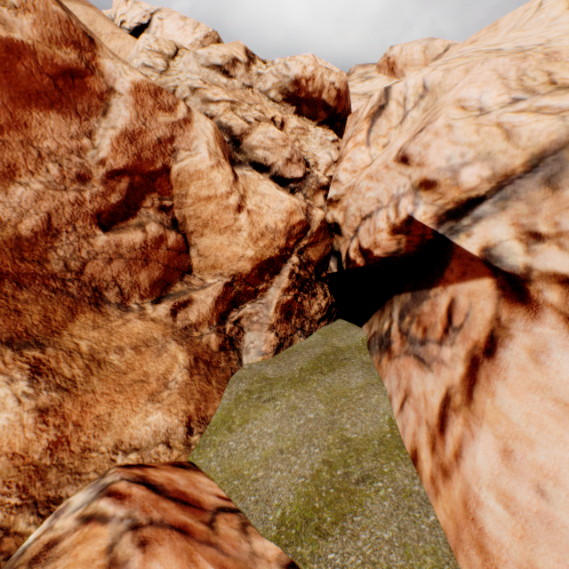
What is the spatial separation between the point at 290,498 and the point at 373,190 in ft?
25.0

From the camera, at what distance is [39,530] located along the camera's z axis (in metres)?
4.34

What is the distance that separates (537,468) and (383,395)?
414 centimetres

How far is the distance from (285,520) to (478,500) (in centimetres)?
322

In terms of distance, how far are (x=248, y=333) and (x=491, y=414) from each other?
705 centimetres

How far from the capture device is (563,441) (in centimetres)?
333

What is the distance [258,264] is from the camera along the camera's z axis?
8.77 metres

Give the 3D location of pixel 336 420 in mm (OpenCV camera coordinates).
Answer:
(1279, 3356, 6996)

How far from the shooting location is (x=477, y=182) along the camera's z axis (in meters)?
5.26

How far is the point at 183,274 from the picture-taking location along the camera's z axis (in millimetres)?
8250

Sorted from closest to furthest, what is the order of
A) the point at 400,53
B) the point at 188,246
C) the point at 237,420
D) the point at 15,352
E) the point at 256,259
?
the point at 15,352
the point at 237,420
the point at 188,246
the point at 256,259
the point at 400,53

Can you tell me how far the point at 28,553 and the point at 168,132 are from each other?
7869mm

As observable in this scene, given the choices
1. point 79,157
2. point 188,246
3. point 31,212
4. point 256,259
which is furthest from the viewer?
point 256,259

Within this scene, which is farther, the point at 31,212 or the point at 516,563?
the point at 31,212

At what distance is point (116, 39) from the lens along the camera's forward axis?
44.8 ft

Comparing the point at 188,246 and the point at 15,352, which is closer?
the point at 15,352

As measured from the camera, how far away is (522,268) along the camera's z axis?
14.2 ft

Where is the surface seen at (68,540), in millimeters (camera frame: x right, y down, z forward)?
(-3056, 3608, 4016)

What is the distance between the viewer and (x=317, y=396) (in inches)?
307

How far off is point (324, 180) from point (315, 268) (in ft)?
10.5

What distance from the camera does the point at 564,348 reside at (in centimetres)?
355

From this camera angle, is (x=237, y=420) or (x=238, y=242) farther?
(x=238, y=242)

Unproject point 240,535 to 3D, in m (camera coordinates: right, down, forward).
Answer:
(-0.75, 4.26, 4.82)
